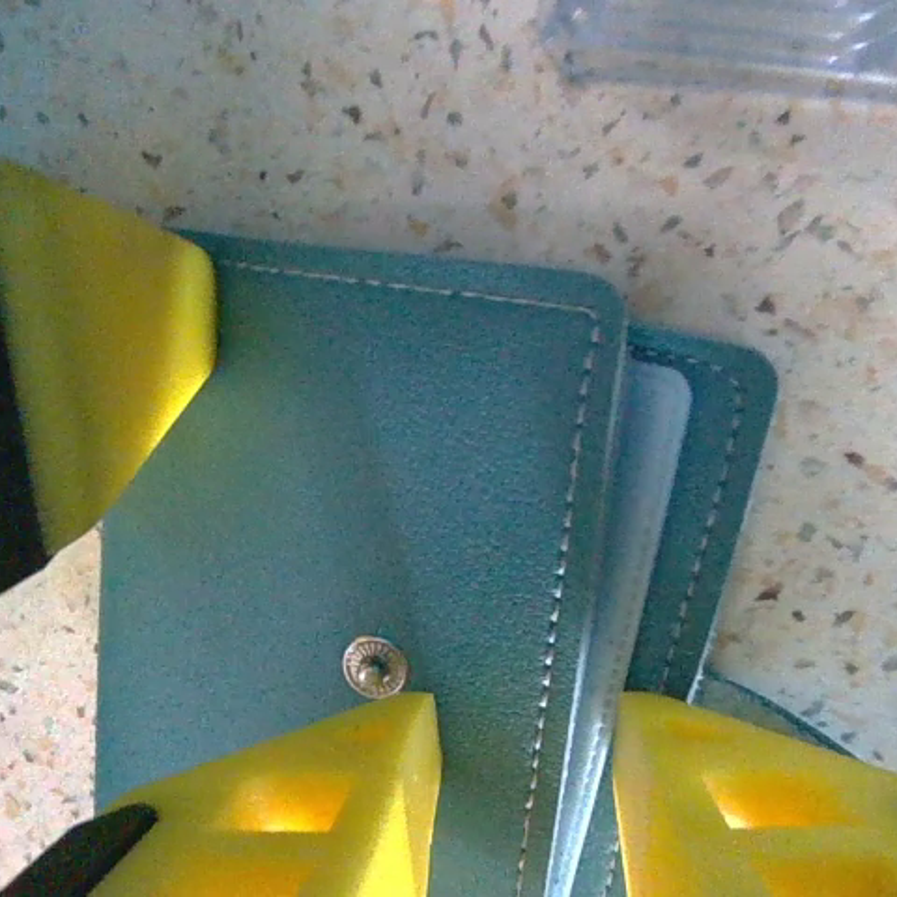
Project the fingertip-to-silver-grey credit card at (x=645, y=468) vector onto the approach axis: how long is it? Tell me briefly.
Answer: 0.5 cm in the pointing direction.
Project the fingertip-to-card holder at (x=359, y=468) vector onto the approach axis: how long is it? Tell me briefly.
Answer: 1.0 cm in the pointing direction.
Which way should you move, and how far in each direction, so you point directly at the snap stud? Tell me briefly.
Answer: Adjust 1.9 cm to the left and 0.8 cm up.
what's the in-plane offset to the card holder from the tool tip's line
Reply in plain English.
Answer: 2.0 cm to the left and 3.2 cm up, then it's aligned.
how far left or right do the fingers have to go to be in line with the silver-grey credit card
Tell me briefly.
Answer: It comes to 1.4 cm to the right.
